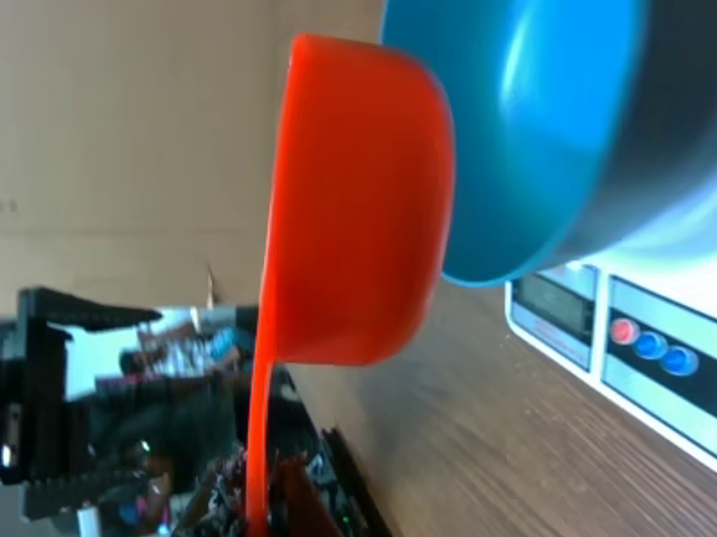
### Depth to the spot at pixel 442,376, please. Reply in plain English.
It's roughly 47 cm from the lens.

### i need the depth for the spot at pixel 396,123
Reply in plain English.
About 10 cm from the camera.

### Is the camera closer to the spot at pixel 649,29 than to the spot at pixel 678,313?
Yep.

### Pick the nearer of the spot at pixel 507,293 and the spot at pixel 162,88. Reply in plain English.
The spot at pixel 507,293 is closer to the camera.

### What's the distance to the spot at pixel 236,286 from the camera position? Reply in plain English.
106 cm, roughly.

### Determine the distance from the spot at pixel 396,123 to the spot at pixel 678,313. Reply in plain English.
About 20 cm, straight-line.

